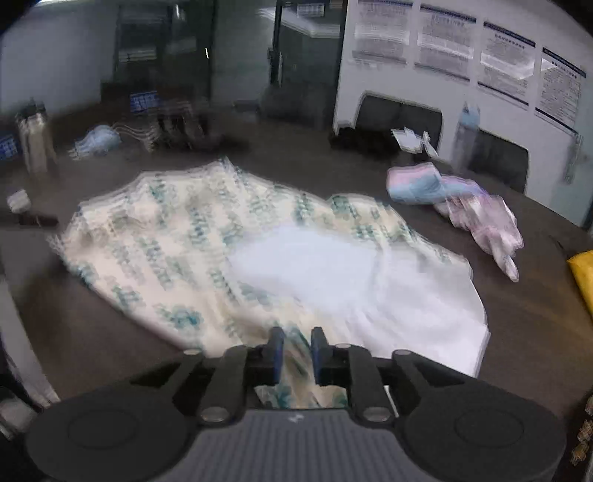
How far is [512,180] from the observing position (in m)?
1.230

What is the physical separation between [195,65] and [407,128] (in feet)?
11.921

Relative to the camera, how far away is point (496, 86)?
1737mm

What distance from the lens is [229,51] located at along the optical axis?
2.846 meters

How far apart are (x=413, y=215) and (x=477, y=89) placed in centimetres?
267.1

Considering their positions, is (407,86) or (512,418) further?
(407,86)

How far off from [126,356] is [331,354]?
0.192m

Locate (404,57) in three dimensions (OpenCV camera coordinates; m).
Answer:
(1.078, -2.145, 2.063)

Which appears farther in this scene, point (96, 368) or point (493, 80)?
point (493, 80)

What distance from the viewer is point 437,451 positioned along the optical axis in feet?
0.131

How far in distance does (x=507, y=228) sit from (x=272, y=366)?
1.390 feet

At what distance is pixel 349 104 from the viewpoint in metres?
2.633

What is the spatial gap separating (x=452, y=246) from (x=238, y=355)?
0.405 metres

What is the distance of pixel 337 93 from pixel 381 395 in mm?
3266

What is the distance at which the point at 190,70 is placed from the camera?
125.15 inches

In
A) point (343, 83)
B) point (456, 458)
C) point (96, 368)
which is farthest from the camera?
point (343, 83)

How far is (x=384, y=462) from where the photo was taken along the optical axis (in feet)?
0.131

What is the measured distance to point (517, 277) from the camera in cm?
32.9

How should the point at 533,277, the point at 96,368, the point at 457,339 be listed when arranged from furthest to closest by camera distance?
the point at 533,277
the point at 457,339
the point at 96,368

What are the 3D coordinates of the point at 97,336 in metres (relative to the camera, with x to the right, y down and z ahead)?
(-0.192, 0.066, 0.206)

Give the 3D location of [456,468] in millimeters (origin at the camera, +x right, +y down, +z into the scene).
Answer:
(29, 37, 34)

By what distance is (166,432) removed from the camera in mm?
45

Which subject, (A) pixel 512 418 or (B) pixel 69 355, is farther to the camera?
(B) pixel 69 355
